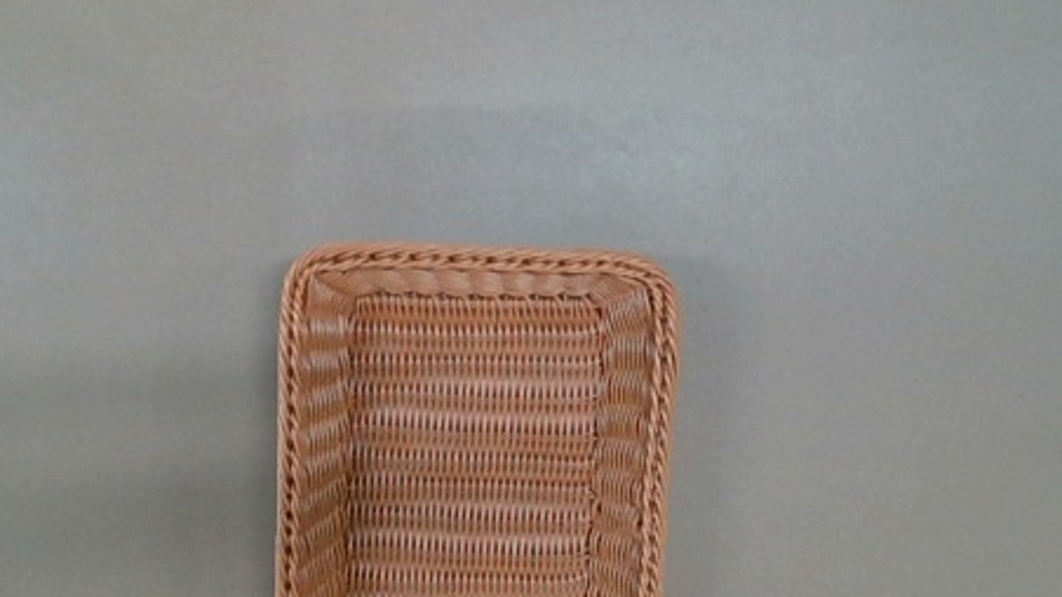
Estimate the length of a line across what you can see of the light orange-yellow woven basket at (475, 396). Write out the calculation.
Physical size ≈ 24.0 cm
Edges: (281, 505), (664, 514)
Size in pixels = √((664 − 281)² + (514 − 505)²) = 383 px
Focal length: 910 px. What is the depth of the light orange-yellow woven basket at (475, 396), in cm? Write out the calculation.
Depth = focal length × physical size / size in pixels = 910 × 24.0 / 383 = 57.0 cm
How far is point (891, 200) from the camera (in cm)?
60.8
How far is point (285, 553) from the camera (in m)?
0.57
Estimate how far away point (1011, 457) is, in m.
0.63
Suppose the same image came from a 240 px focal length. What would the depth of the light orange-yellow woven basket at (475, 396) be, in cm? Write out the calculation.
Depth = focal length × physical size / size in pixels = 240 × 24.0 / 383 = 15.0 cm
